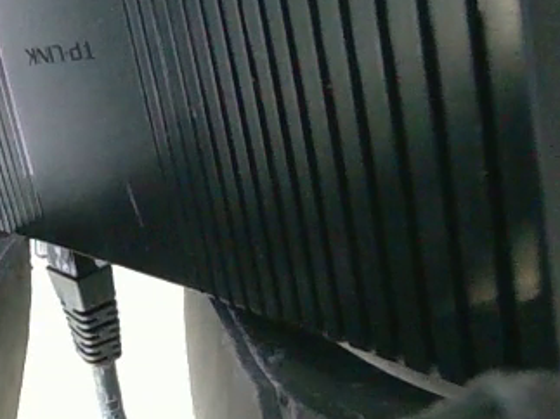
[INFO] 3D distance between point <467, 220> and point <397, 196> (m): 0.007
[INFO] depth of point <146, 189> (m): 0.101
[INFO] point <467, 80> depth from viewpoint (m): 0.065
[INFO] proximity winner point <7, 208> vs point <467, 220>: point <467, 220>
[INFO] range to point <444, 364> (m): 0.078
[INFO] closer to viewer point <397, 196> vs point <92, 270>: point <397, 196>
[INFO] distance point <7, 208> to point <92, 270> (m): 0.020
